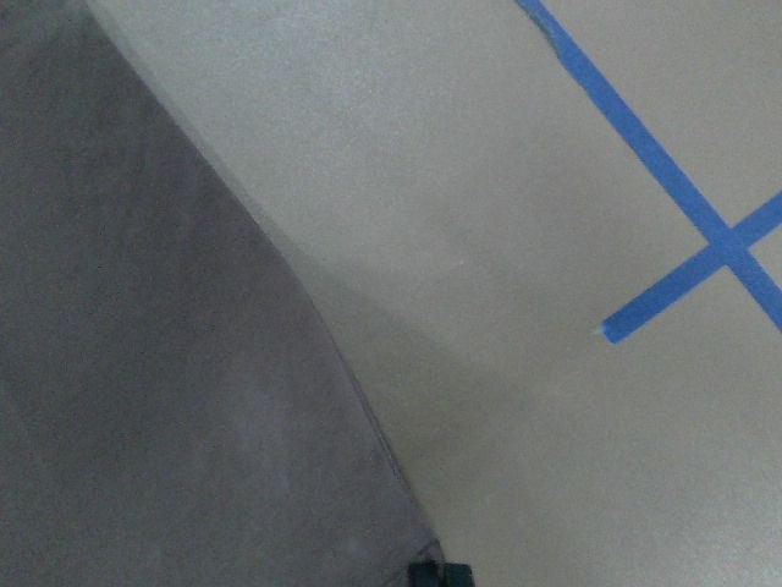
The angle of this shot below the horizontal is 82°.
